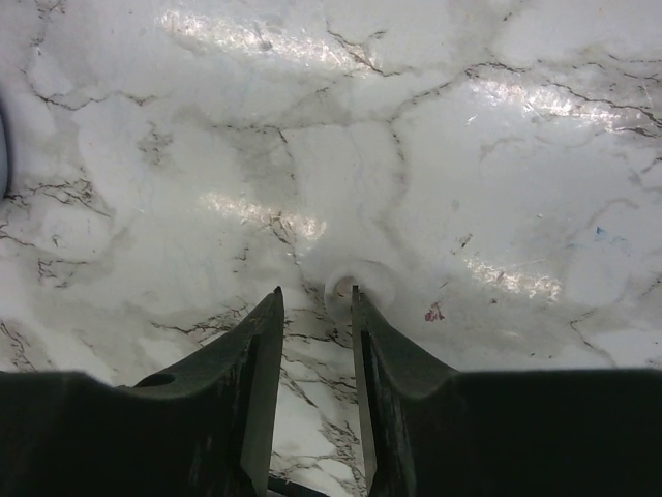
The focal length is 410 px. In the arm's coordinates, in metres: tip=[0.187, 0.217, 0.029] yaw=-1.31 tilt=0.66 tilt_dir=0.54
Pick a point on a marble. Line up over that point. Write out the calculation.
Marble: pixel (214, 152)
Where the gripper would land: (327, 289)
Offset right in the picture ≈ -0.044 m
Offset up in the picture ≈ 0.055 m
Picture right, in the arm's axes = (cos(yaw), sin(yaw)) = (cos(-1.31), sin(-1.31)) = (0.258, -0.966)
Picture up, in the arm's axes = (-sin(yaw), cos(yaw)) = (0.966, 0.258)
Move = offset right × picture right + offset up × picture up = -0.044 × (0.258, -0.966) + 0.055 × (0.966, 0.258) = (0.042, 0.057) m
Goal = tip + move = (0.187, 0.217) + (0.042, 0.057) = (0.229, 0.274) m
Distance to move = √(0.042² + 0.057²) = 0.071 m
Lined up to begin with (within 0.02 m)? 0.071 ≥ 0.02, so no
